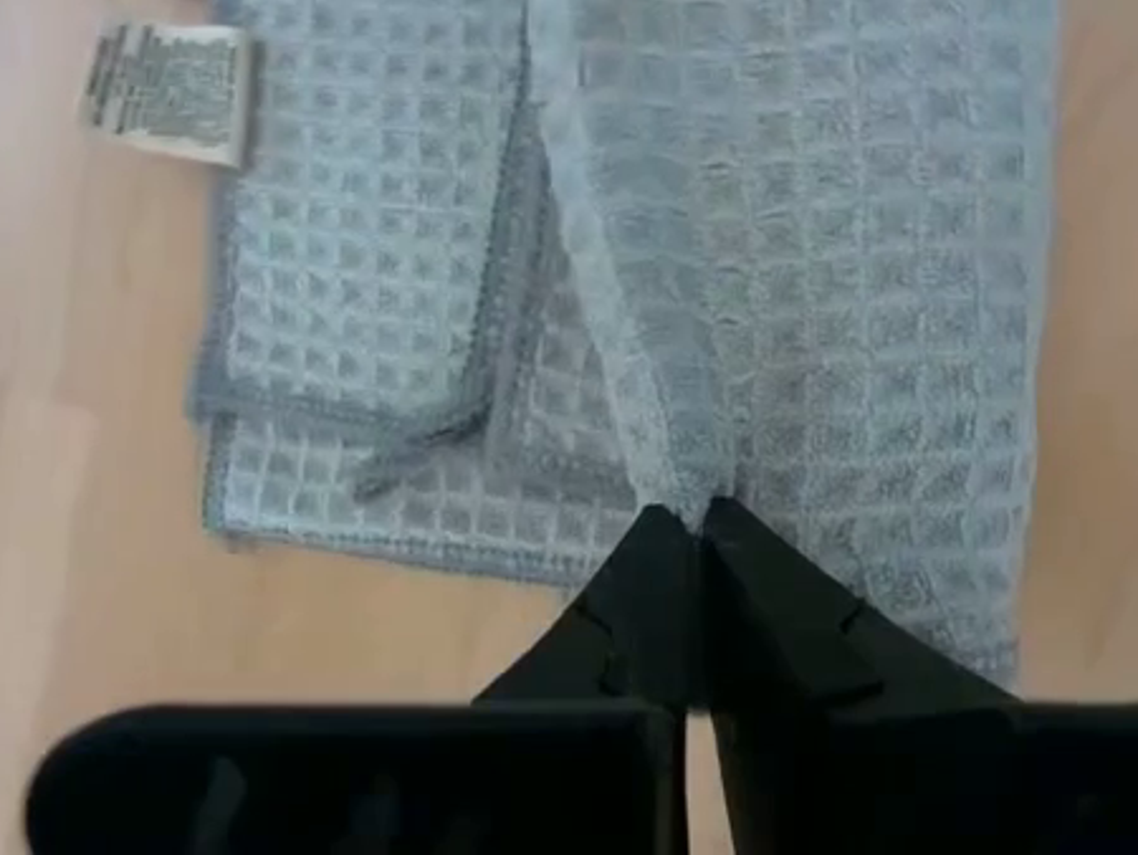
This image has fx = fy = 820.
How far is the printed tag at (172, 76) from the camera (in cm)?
15.6
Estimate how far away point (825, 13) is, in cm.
11.6
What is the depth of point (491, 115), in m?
0.144
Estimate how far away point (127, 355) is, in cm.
16.9
